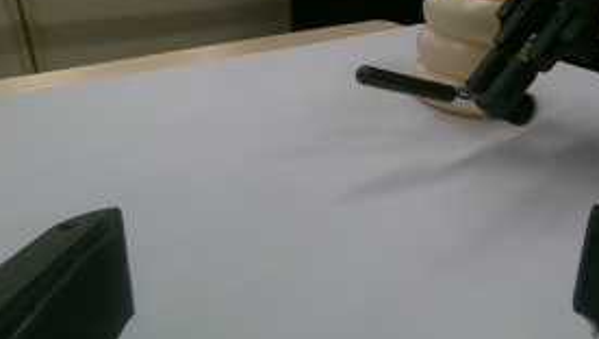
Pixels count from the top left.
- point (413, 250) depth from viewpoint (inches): 10.3
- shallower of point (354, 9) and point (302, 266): point (302, 266)
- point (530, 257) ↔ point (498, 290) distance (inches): 1.6
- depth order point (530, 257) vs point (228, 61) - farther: point (228, 61)
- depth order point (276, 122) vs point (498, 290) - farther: point (276, 122)
